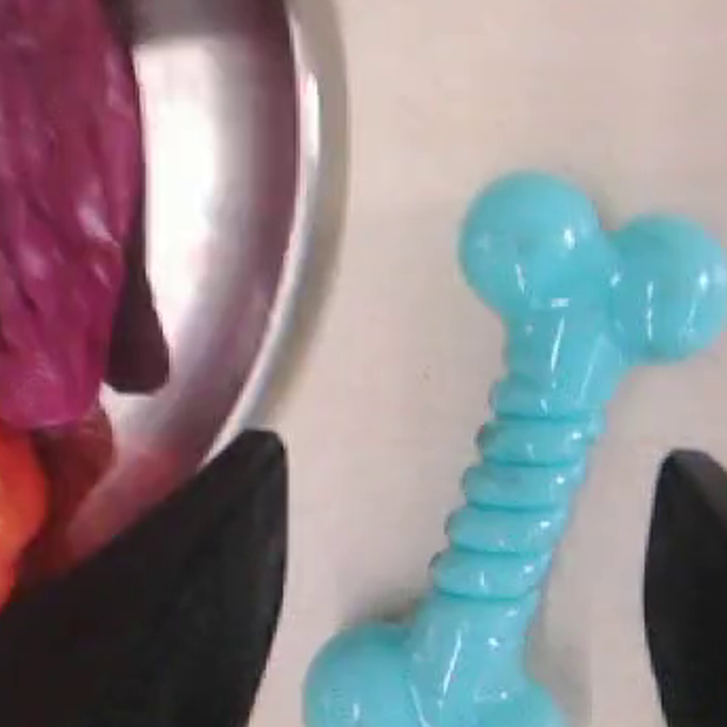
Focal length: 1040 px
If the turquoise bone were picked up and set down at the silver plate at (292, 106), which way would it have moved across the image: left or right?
left
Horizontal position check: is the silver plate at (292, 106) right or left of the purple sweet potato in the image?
right
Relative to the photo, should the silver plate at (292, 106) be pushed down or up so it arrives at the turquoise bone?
down
